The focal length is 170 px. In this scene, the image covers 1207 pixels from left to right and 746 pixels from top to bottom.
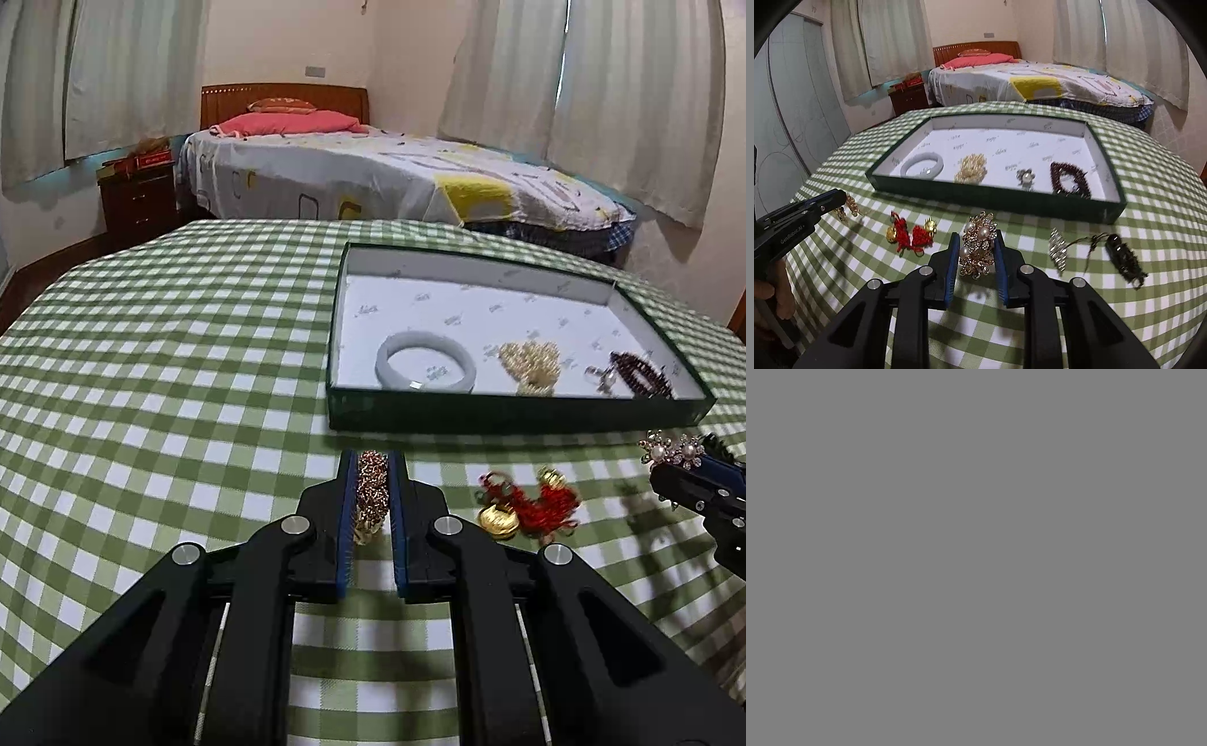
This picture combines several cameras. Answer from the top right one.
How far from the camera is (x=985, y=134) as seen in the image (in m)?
0.314

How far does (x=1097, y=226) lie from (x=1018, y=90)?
505 mm

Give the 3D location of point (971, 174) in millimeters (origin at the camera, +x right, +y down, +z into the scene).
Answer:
(-5, -26, 219)

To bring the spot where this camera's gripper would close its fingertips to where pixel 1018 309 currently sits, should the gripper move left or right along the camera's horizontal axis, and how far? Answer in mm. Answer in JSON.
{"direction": "right", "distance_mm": 33}

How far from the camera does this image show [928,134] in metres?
0.356

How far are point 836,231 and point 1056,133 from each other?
41.1 cm

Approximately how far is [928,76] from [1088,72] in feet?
6.428

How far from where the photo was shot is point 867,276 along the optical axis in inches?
5.58

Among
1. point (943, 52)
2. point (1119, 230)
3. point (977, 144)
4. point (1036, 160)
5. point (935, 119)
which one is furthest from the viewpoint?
point (943, 52)

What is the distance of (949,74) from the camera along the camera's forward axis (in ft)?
3.754

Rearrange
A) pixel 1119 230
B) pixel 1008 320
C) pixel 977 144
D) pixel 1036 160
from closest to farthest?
pixel 1008 320
pixel 1119 230
pixel 1036 160
pixel 977 144

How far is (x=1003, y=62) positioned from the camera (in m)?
1.702

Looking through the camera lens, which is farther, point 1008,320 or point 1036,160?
point 1036,160

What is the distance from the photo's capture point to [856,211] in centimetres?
18.2

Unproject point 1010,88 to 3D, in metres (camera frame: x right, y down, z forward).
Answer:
(0.117, -0.347, 0.490)

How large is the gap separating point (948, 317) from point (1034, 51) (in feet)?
9.462

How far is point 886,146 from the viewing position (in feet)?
1.182

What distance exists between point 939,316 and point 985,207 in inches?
4.66

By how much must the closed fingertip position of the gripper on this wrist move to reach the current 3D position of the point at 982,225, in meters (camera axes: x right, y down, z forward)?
(0.005, -0.014, -0.004)

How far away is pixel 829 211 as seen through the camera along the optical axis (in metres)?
0.139

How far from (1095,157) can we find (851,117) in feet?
9.261

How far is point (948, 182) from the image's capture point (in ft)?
0.565

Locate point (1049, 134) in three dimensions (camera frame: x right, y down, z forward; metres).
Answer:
(0.140, -0.111, 0.289)

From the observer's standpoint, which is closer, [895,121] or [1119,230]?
[1119,230]

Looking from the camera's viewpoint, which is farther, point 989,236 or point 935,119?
point 935,119

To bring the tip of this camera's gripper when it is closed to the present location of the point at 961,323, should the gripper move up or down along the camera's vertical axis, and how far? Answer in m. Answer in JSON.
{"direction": "down", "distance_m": 0.063}

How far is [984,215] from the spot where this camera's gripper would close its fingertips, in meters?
0.023
